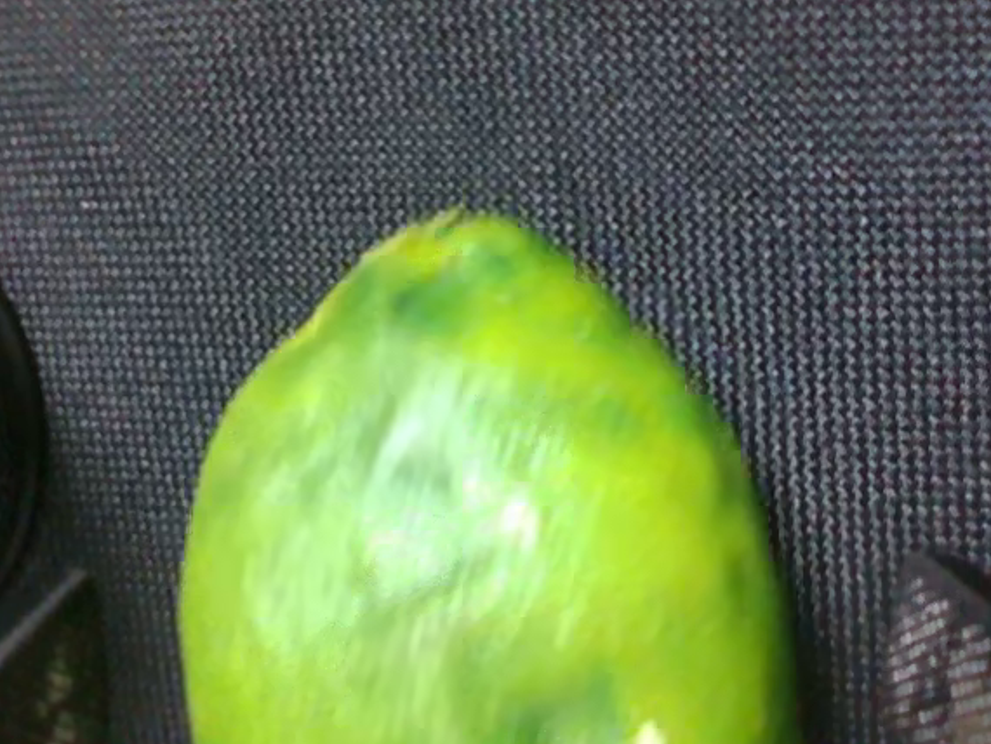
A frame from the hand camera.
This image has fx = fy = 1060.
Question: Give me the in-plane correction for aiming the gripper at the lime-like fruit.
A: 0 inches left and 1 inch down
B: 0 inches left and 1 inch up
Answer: B

